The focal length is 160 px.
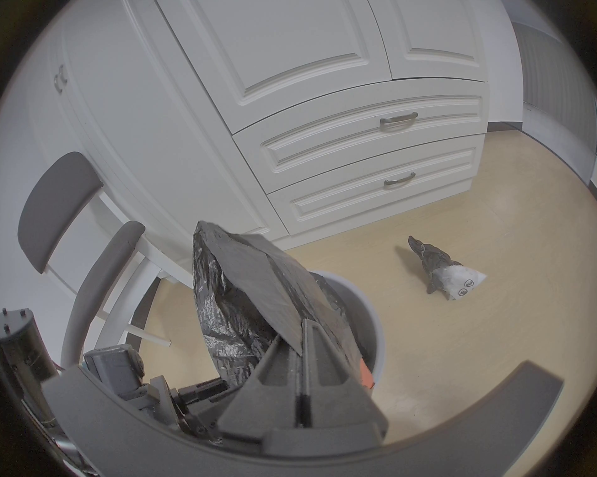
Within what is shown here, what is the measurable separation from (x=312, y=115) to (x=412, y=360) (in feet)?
2.00

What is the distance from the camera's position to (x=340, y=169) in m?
0.41

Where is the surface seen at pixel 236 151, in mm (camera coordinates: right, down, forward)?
(-151, -211, 355)

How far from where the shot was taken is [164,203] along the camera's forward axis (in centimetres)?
42.4

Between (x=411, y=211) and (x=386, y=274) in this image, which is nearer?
(x=386, y=274)

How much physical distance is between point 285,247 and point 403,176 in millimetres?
485

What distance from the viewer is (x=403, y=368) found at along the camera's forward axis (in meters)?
0.27

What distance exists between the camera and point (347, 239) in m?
0.57

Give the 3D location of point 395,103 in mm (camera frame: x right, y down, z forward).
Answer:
(233, -323, 282)

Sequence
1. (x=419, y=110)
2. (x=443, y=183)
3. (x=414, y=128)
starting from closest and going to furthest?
(x=419, y=110), (x=414, y=128), (x=443, y=183)

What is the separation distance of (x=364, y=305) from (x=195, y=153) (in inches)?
19.01

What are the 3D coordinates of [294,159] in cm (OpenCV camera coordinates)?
(-1.0, -19.9, 38.5)

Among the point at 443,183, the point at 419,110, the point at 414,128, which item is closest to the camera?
the point at 419,110

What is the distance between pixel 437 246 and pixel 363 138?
398 mm

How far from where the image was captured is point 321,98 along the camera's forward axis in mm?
283

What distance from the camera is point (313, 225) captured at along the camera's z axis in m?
0.56

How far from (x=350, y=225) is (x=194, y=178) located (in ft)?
1.72

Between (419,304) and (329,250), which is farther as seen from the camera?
(329,250)

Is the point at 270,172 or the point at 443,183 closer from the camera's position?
the point at 270,172

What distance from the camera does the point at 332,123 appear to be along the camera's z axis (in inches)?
12.80

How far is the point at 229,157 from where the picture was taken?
0.36 m

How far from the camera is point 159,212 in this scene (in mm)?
444

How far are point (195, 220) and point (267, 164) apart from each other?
313 mm
